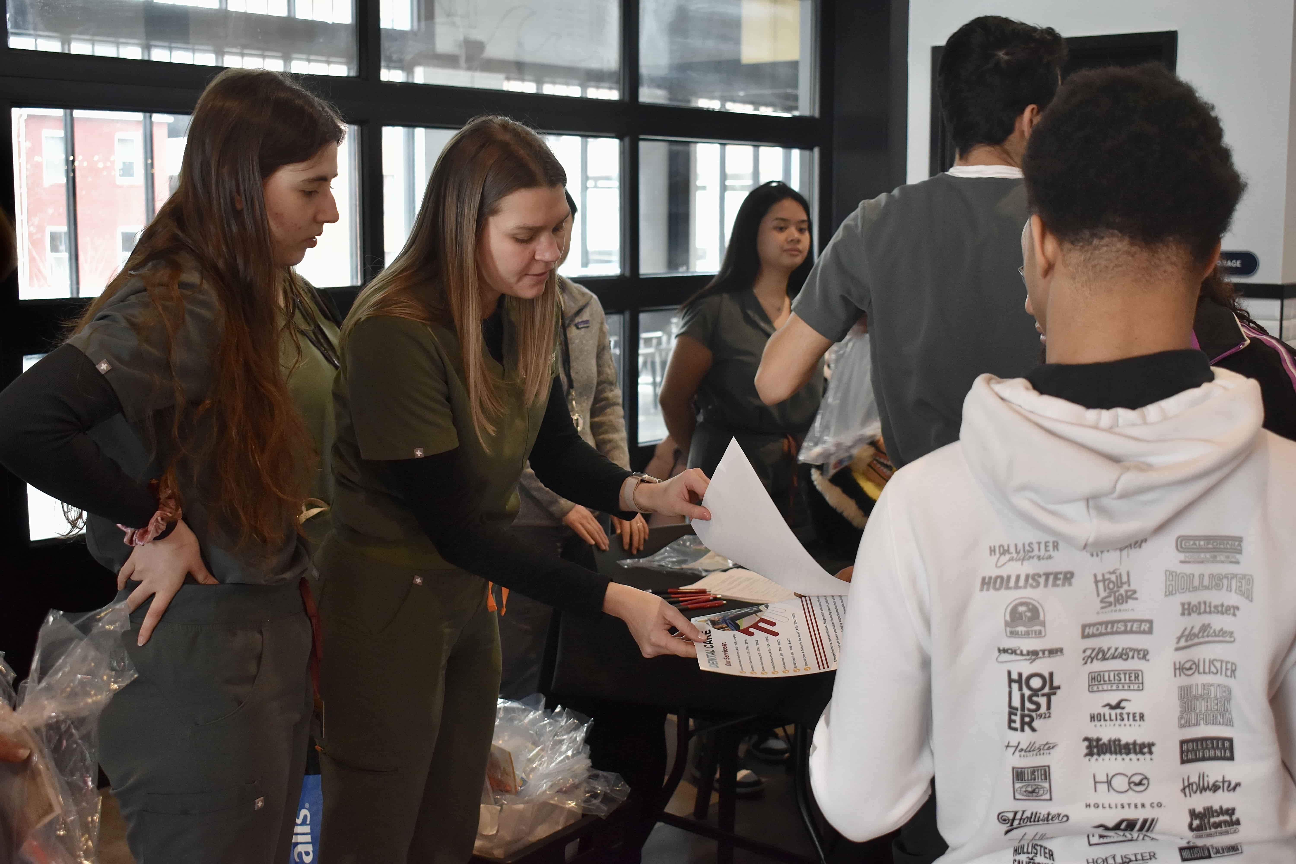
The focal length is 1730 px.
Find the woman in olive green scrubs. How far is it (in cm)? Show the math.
Pixel: (739, 347)
Edge pixels: (762, 184), (785, 518)
Size in pixels = √((785 - 762)² + (518 - 184)²) = 335 px
Physical size ≈ 72.0 cm
Distance = focal length · physical size / size in pixels = 1730 · 72.0 / 335 = 371.8 cm
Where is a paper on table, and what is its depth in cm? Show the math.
Pixel: (757, 530)
Edge pixels: (712, 474), (814, 593)
Size in pixels = √((814 - 712)² + (593 - 474)²) = 157 px
Physical size ≈ 19.7 cm
Distance = focal length · physical size / size in pixels = 1730 · 19.7 / 157 = 217.1 cm
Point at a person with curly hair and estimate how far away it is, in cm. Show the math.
Pixel: (934, 253)
Edge pixels: (888, 451), (1032, 27)
Size in pixels = √((1032 - 888)² + (451 - 27)²) = 448 px
Physical size ≈ 58.8 cm
Distance = focal length · physical size / size in pixels = 1730 · 58.8 / 448 = 227.1 cm
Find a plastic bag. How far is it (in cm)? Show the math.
Pixel: (844, 408)
Edge pixels: (827, 474), (864, 332)
Size in pixels = √((864 - 827)² + (474 - 332)²) = 147 px
Physical size ≈ 23.6 cm
Distance = focal length · physical size / size in pixels = 1730 · 23.6 / 147 = 277.7 cm
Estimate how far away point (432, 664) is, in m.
2.303
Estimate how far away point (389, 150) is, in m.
3.766
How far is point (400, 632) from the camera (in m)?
2.285
